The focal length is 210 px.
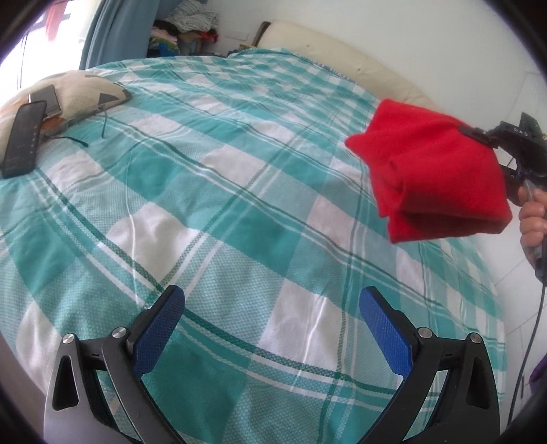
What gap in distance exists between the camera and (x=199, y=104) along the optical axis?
1.322 ft

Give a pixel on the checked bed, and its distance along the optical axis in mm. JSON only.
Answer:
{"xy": [212, 191], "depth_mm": 248}

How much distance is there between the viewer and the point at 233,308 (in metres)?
0.168

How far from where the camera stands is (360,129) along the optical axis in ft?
2.953

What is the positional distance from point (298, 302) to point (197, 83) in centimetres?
66.1

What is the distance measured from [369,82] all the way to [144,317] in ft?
5.661

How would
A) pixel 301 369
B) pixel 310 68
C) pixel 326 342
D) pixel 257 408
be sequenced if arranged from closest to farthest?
1. pixel 257 408
2. pixel 301 369
3. pixel 326 342
4. pixel 310 68

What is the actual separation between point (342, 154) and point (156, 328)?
50.6cm

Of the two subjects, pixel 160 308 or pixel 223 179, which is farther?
pixel 223 179

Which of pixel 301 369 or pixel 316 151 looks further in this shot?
pixel 316 151

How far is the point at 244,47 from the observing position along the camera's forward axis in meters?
1.233

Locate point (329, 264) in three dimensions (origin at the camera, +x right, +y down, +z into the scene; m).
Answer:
(0.070, 0.045, 0.243)

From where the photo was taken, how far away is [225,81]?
0.589m

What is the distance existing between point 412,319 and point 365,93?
4.622ft

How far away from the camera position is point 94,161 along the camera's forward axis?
20.6 cm

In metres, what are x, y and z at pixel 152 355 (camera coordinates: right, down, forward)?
(-0.048, 0.053, 0.065)

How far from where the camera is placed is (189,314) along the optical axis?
153 mm

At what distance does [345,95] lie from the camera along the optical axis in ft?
3.665
